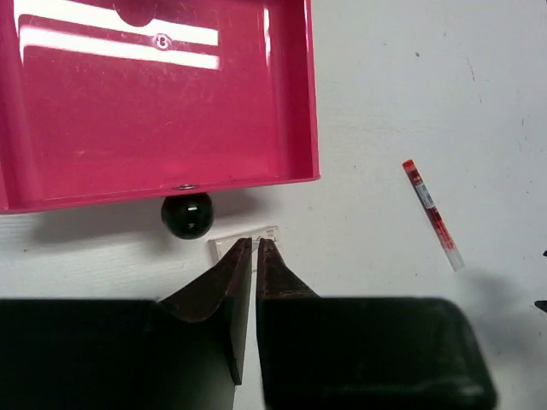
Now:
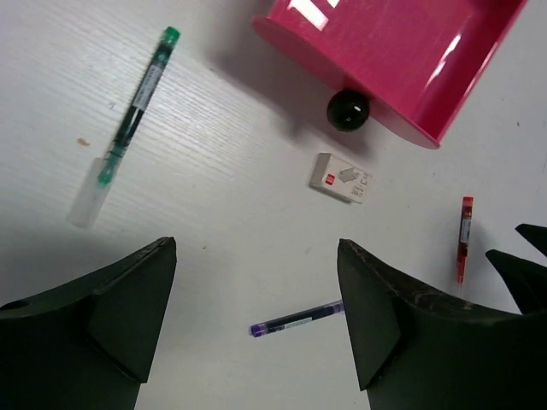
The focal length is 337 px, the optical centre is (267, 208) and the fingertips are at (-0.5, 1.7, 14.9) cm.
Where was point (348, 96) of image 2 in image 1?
[175, 203]
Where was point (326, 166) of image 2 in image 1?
[217, 251]
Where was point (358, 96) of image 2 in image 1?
[186, 198]
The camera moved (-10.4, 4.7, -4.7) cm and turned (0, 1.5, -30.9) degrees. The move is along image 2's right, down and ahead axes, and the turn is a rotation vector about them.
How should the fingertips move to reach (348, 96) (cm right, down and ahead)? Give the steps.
Same point in image 1: (175, 203)
Lens distortion: small
Without the rotation = (175, 203) rotated by (0, -1.5, 30.9) degrees = (182, 154)
Disparity in x = 182 - 348 = -166 px
Pixels from centre = 182 - 267 = -85 px
Depth = (focal length * move right - pixels from centre * move ahead) / disparity = (337 * (-10.4) - (-85) * (-4.7)) / (-166) = (-3504.8 - 399.5) / (-166) = -3904.3 / (-166) = 23.5 cm
Right of the camera = (x - centre x) * depth / focal length = (348 - 267) * 23.5 / 337 = 5.6 cm
Down from the camera = (y - centre y) * depth / focal length = (96 - 208) * 23.5 / 337 = -7.8 cm
From the fingertips = (right, down, depth) - fingertips = (5.6, -7.8, 23.5) - (-0.5, 1.7, 14.9) = (6.1, -9.5, 8.6) cm
Between the fingers? no
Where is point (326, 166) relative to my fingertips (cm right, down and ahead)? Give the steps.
Same point in image 1: (217, 251)
Lens distortion: small
Without the rotation = (217, 251) rotated by (0, -1.5, 30.9) degrees = (193, 217)
Disparity in x = 193 - 326 = -133 px
Pixels from centre = 193 - 267 = -74 px
Depth = (focal length * move right - pixels from centre * move ahead) / disparity = (337 * (-10.4) - (-74) * (-4.7)) / (-133) = (-3504.8 - 347.8) / (-133) = -3852.6 / (-133) = 29.0 cm
Right of the camera ≈ 5.2 cm
Down from the camera ≈ -3.5 cm
From the fingertips = (right, down, depth) - fingertips = (5.2, -3.5, 29.0) - (-0.5, 1.7, 14.9) = (5.7, -5.2, 14.1) cm
Between the fingers? no
